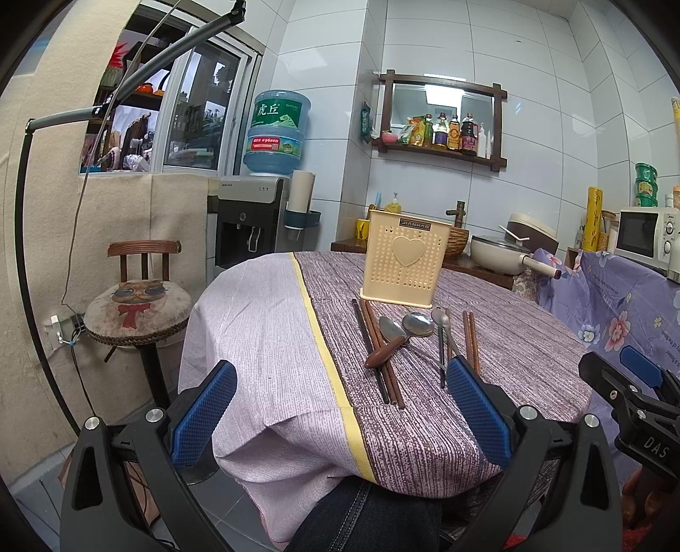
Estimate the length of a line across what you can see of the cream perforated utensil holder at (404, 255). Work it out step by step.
Actual size ≈ 12.9 cm
Opposite edges: (366, 254), (441, 265)
Size in the image = sqrt((441 - 366)^2 + (265 - 254)^2) = 76 px
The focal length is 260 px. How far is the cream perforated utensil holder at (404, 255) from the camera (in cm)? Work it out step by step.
Depth = focal length * actual size / size in the image = 260 * 12.9 / 76 = 44.1 cm
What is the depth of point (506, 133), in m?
1.066
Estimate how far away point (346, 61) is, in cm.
91.7
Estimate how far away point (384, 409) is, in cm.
19.4
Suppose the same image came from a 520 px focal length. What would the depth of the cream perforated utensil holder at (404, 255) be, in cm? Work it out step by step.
Depth = focal length * actual size / size in the image = 520 * 12.9 / 76 = 88.3 cm
